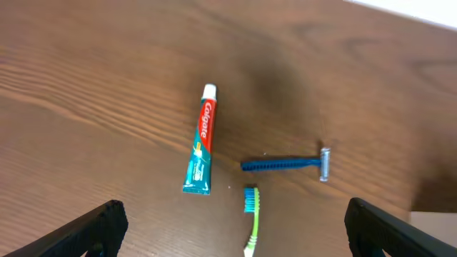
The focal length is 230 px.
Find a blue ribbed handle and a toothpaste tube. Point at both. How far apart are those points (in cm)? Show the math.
Blue ribbed handle: at (253, 166), depth ≈ 30.3 cm
Toothpaste tube: at (197, 184), depth ≈ 28.9 cm
Difference across the image ≈ 7.4 cm
Depth difference = 30.3 - 28.9 = 1.4 cm
Straight-line distance = √(difference across the image² + depth difference²) = √(7.4² + 1.4²) = 7.5 cm
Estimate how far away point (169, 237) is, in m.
0.278
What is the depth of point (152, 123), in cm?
32.3
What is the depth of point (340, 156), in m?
0.319
